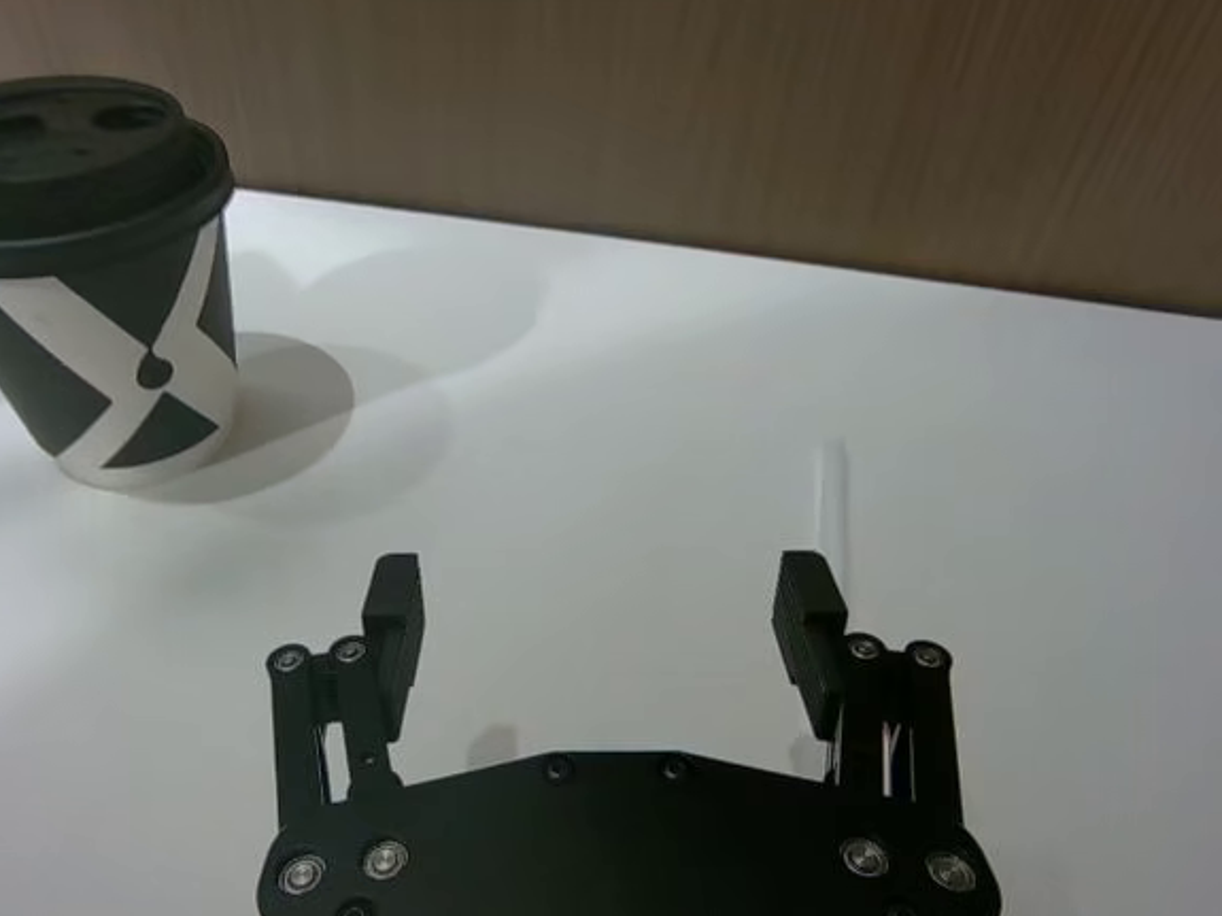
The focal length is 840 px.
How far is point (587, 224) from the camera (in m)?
0.41
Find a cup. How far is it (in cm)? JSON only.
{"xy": [54, 200], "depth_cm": 20.4}
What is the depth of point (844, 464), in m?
0.31
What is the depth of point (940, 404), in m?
0.34
